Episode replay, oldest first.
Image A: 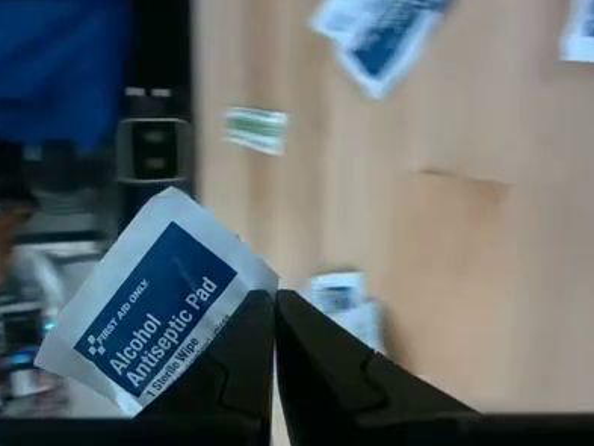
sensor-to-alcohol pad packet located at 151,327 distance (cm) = 11.9
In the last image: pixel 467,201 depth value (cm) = 19.6
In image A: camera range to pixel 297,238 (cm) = 29.2
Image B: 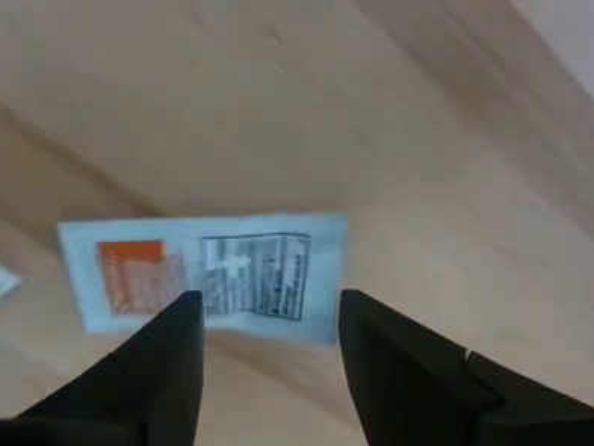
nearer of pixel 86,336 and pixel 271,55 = pixel 271,55
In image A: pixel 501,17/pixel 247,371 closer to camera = pixel 247,371
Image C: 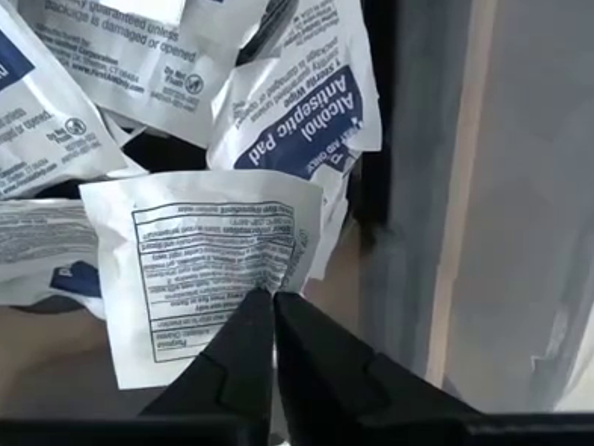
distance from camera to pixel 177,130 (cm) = 10.5
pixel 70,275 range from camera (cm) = 13.1
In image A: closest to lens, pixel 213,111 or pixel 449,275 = pixel 449,275
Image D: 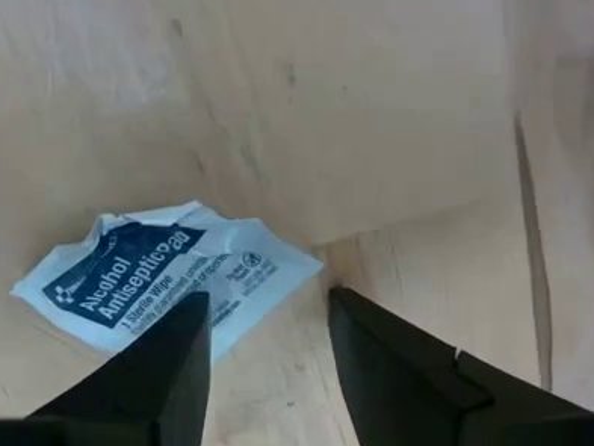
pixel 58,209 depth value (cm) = 7.7
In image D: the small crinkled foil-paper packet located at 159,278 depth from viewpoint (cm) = 8.6
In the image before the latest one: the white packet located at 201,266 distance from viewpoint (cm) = 11.1
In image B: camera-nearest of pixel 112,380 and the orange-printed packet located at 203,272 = pixel 112,380
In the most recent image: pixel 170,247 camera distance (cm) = 8.3
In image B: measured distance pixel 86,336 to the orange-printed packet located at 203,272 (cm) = 3.6
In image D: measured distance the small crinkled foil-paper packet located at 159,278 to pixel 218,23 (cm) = 4.4
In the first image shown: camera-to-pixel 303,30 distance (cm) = 25.3
